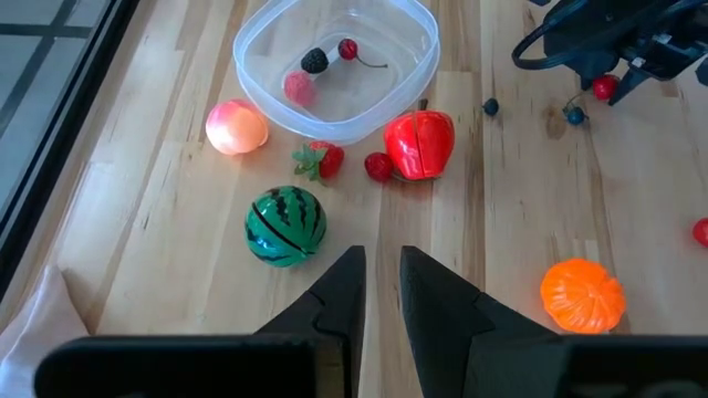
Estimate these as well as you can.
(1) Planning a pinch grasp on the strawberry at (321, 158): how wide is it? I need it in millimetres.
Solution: The strawberry at (321, 158): about 37 millimetres.
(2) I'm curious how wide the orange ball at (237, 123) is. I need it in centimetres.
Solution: 5.4 centimetres or so.
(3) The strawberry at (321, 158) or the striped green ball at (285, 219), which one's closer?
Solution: It looks like the striped green ball is nearer.
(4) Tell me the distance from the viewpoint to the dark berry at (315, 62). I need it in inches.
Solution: About 13.9 inches.
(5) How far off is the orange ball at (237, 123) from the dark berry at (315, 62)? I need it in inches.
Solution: Roughly 4.1 inches in a straight line.
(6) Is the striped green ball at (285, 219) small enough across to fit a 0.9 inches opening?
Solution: No
